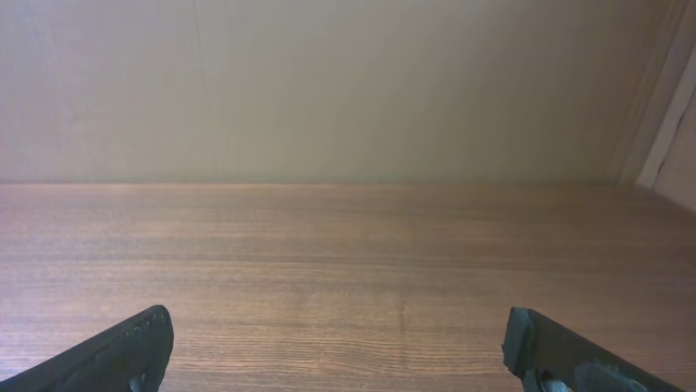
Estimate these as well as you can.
> How far apart are the spot at column 422, row 235 and the spot at column 413, row 310 in real space, point to point (m)?
0.142
> Of the spot at column 339, row 31 and the spot at column 374, row 279, which sits deeper in the scene?
spot at column 339, row 31
> What's the depth to the spot at column 152, row 299 (m)?
0.366
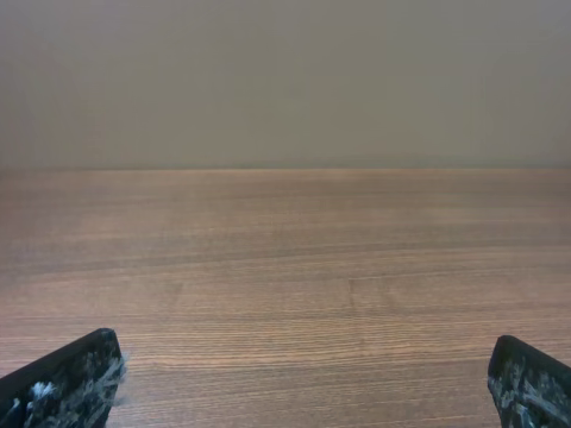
> How far apart are the spot at column 368, row 81 and the spot at column 307, row 348 in real space, point to point (m)?
0.416
> Of the spot at column 307, row 348 and the spot at column 115, row 246, which sits deeper in the scene?
spot at column 115, row 246
> What's the depth to the spot at column 271, row 115 (m)?
0.593
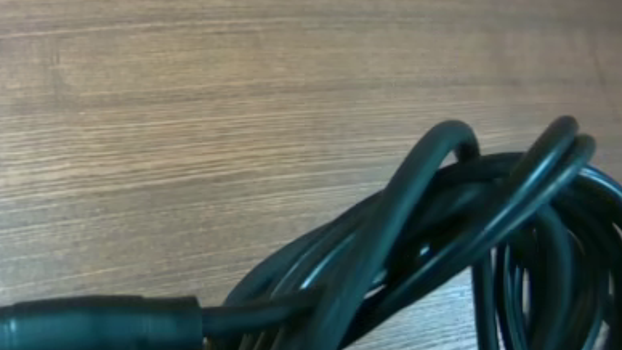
> How far apart are the spot at column 454, row 84 and the spot at column 117, row 209 in real space, point to point (m)?
0.268
> Of the spot at column 454, row 84 and the spot at column 172, row 167, which sits deeper in the scene?
spot at column 454, row 84
> What's the depth to the spot at column 178, row 309 (m)?
0.077
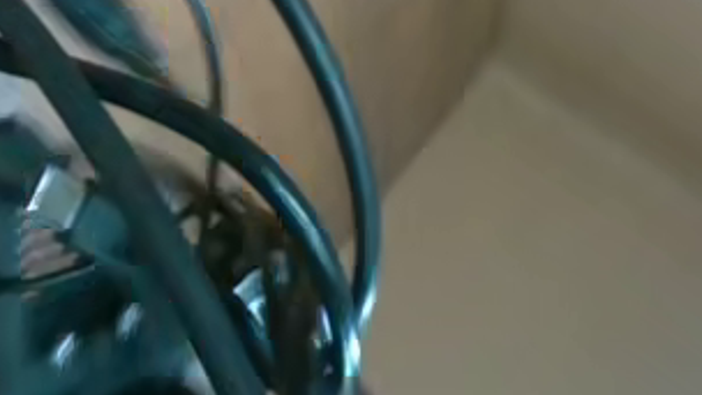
> How far apart are the spot at column 446, row 333 and the spot at column 476, row 310 in real space, point to point (m)?
0.048
> Of the spot at column 518, row 227 and the spot at column 24, row 160, which sits deeper in the scene?
spot at column 518, row 227
> What's the depth to the spot at column 633, row 56 (m)?
0.836
